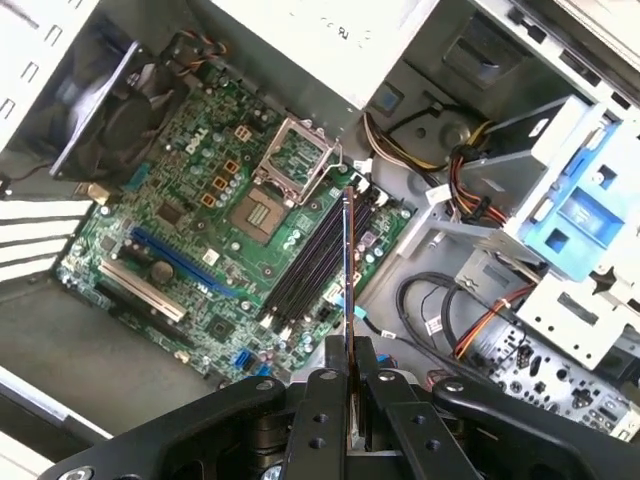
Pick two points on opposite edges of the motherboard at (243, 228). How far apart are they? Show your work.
Actual span ~ 24.7 cm
Endpoints: (162, 346), (312, 129)
Span in the image = sqrt((312 - 162)**2 + (346 - 129)**2) = 264 px
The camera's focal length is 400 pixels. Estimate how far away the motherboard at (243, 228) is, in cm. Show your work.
Depth = focal length * actual span / span in the image = 400 * 24.7 / 264 = 37.4 cm
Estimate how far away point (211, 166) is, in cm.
36.0
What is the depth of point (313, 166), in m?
0.36
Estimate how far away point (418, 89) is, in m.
0.37
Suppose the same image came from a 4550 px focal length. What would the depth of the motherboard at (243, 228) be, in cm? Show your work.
Depth = focal length * actual span / span in the image = 4550 * 24.7 / 264 = 425.7 cm
